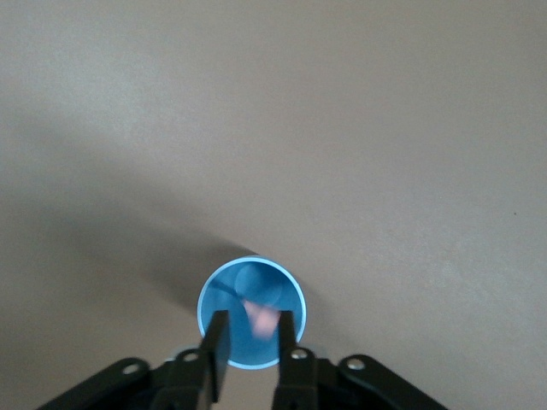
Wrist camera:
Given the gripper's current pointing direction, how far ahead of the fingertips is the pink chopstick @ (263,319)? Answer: The approach-axis offset between the TCP and the pink chopstick @ (263,319) is 149 mm.
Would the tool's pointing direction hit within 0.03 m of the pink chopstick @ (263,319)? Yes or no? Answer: no
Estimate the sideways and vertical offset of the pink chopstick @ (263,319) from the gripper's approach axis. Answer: The alignment correction needed for the pink chopstick @ (263,319) in the end effector's frame is 1 mm to the right and 67 mm down.
